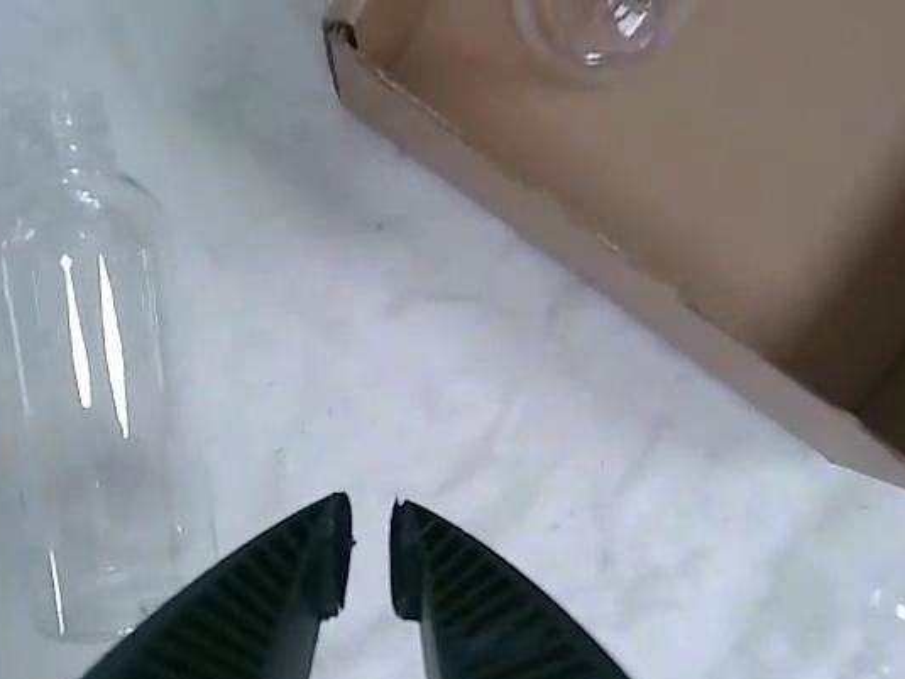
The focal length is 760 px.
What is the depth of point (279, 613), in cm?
10.5
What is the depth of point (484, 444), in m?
0.193
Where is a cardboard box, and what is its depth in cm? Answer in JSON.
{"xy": [731, 190], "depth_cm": 18.8}
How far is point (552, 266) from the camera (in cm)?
18.8
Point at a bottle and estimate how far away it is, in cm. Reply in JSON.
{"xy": [73, 236], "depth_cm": 18.1}
